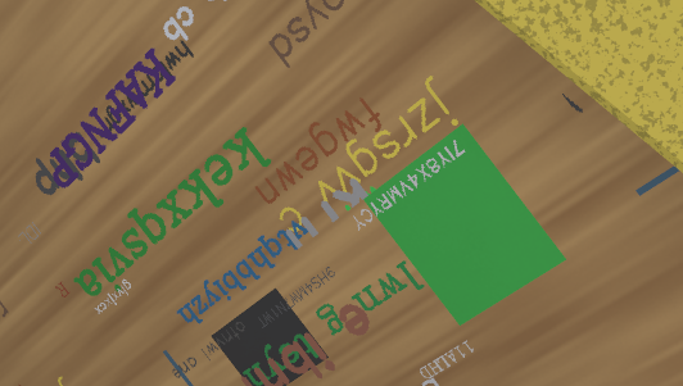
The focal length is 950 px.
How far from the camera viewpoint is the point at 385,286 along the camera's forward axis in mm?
232

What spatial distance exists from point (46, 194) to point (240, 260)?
0.204 feet

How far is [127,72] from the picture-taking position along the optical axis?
0.801ft

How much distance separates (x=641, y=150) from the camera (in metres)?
0.197

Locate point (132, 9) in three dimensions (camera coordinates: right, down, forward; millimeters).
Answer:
(-52, -45, 238)

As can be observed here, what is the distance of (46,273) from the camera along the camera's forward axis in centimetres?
27.7

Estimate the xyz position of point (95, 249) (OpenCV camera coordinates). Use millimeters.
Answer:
(-68, 16, 266)

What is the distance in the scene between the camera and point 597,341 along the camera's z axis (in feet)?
0.701

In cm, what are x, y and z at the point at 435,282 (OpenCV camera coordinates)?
(2.2, 2.1, 22.6)

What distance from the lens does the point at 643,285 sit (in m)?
0.205

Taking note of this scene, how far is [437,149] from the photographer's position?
0.216 metres

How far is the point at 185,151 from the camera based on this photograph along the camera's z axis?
244 mm

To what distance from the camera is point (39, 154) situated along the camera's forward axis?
0.868ft
